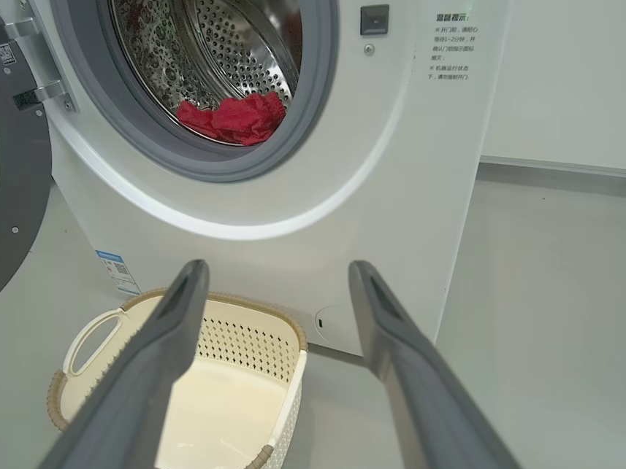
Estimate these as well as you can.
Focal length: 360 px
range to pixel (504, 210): 34.5 in
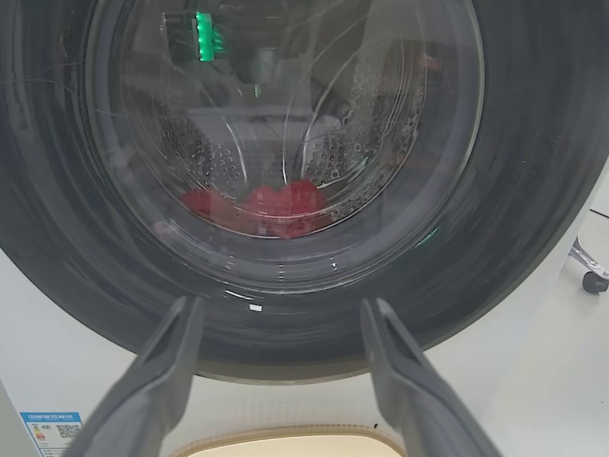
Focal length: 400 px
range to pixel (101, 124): 12.4 in
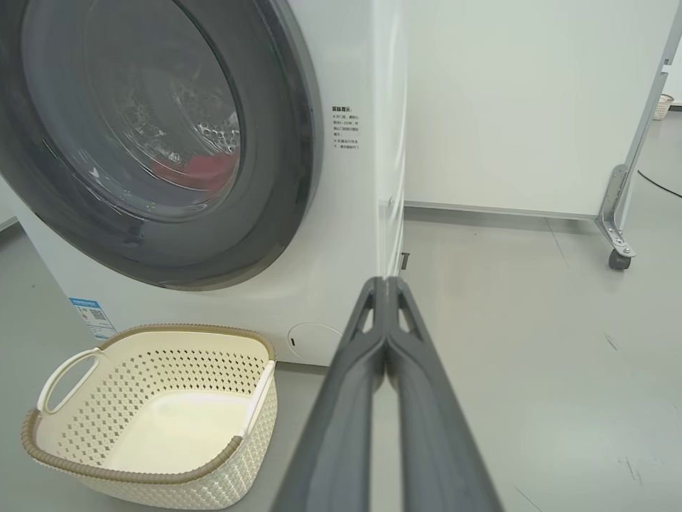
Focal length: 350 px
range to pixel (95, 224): 20.8 in
